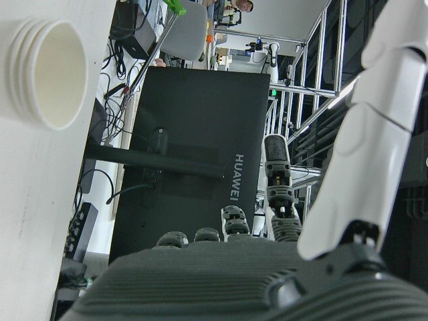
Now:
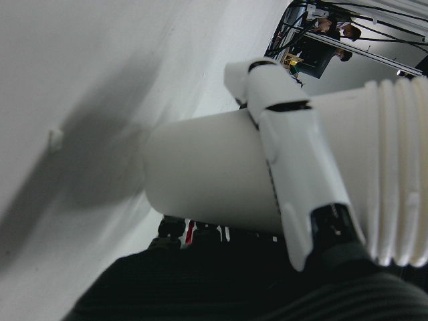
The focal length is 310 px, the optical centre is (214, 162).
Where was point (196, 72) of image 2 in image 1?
out of view
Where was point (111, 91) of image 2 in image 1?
out of view
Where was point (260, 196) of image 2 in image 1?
out of view
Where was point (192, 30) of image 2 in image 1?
out of view
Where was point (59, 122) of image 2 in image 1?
out of view
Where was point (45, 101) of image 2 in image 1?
out of view
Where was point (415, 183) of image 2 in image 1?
out of view
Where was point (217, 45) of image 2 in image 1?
out of view
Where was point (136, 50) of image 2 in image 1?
out of view
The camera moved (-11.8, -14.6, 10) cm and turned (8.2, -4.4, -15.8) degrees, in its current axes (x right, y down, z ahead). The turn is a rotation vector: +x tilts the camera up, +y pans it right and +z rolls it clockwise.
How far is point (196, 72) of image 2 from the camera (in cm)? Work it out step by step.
In image 1: out of view, so can't triangulate
Depth ≈ 23.9 cm
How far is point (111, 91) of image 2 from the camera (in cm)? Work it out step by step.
In image 1: out of view, so can't triangulate
Depth ≈ 13.9 cm
